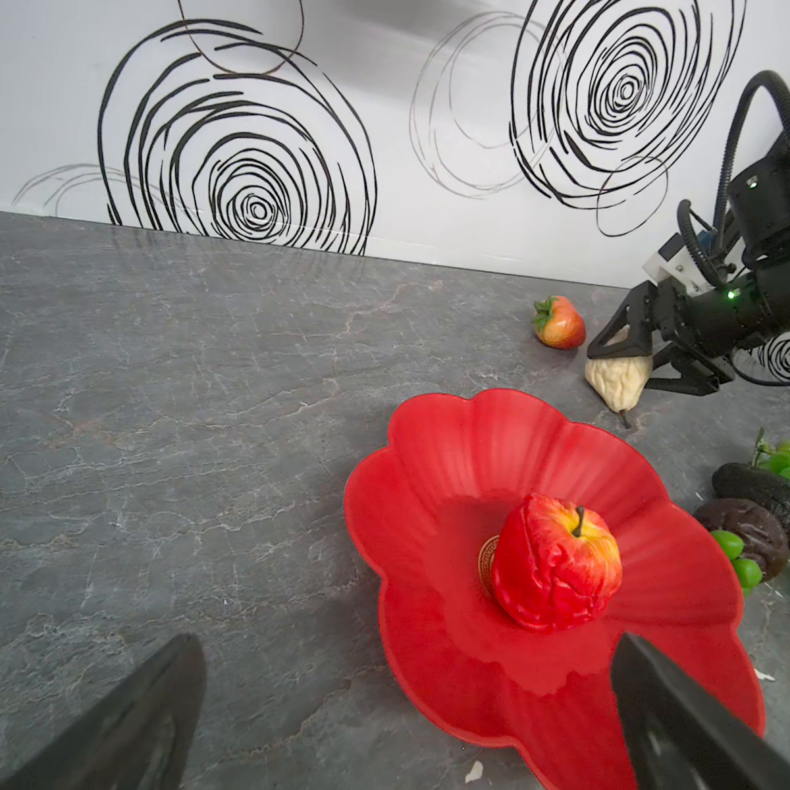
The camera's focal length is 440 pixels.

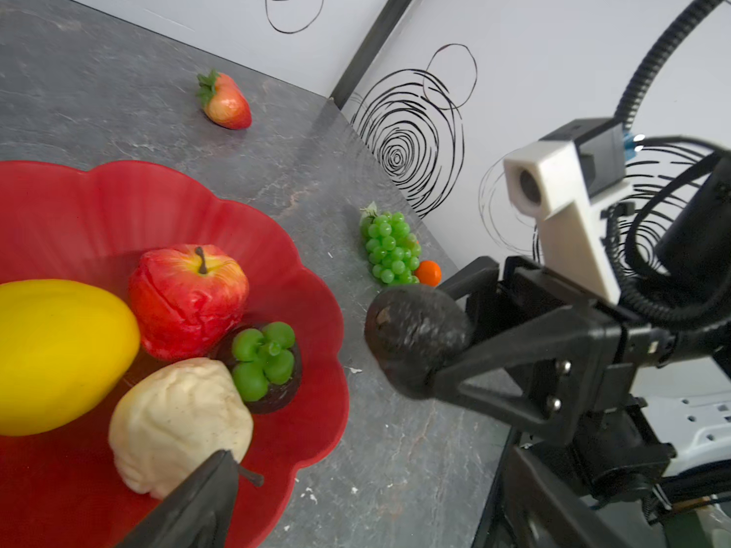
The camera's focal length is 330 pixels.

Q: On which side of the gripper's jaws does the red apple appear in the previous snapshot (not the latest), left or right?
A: right
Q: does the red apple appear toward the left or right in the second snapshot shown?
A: left
